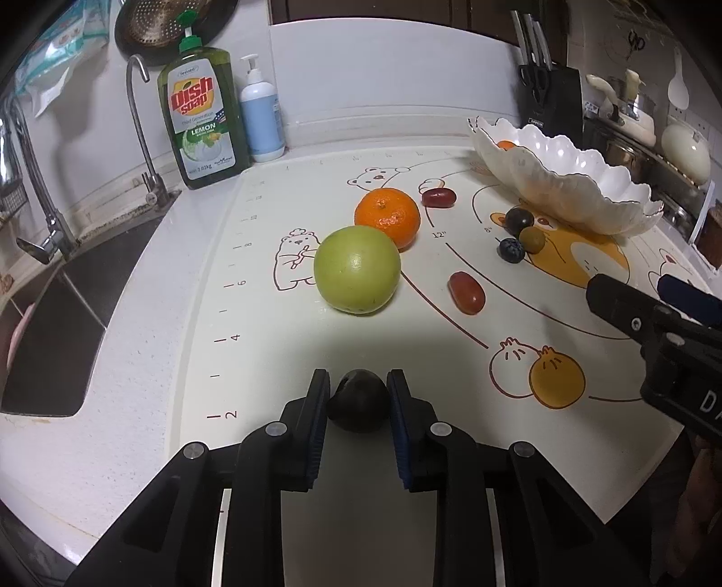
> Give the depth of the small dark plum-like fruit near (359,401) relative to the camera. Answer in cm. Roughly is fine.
10 cm
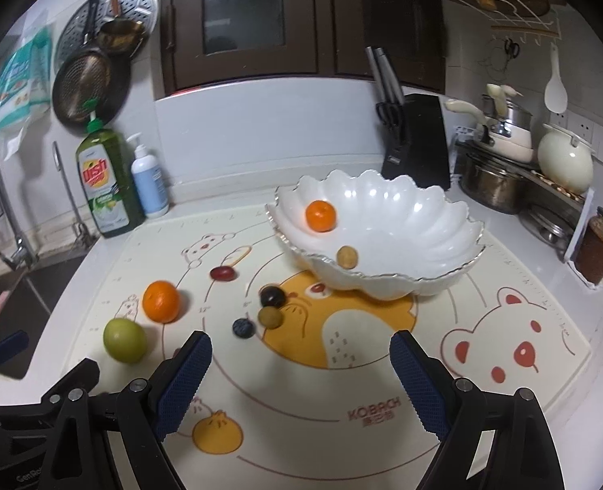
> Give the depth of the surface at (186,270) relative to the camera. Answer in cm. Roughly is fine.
32 cm
